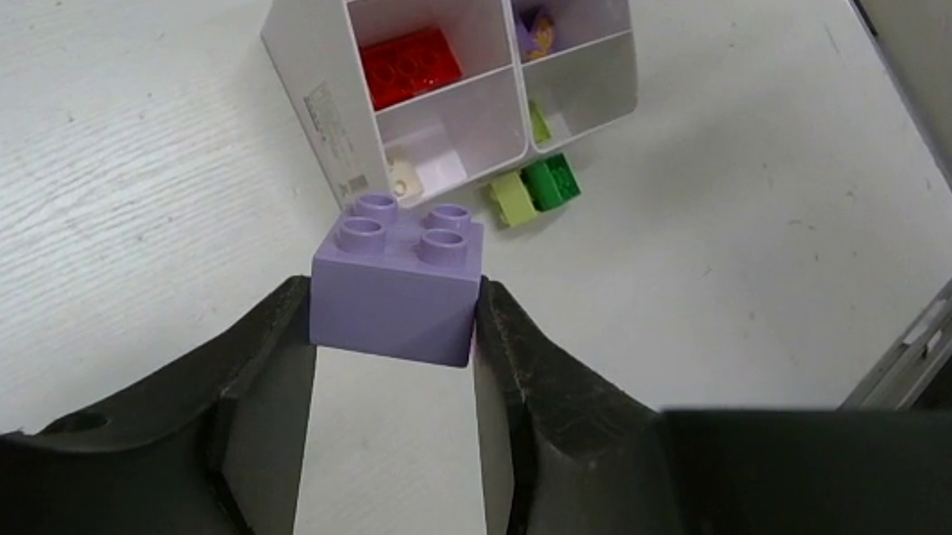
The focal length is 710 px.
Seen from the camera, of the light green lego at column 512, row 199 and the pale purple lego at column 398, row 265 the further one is the light green lego.
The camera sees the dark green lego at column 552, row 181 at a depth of 43.3 cm.
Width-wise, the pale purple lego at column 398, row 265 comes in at 3.1 cm.
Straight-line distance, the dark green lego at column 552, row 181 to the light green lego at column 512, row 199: 2.8 cm.
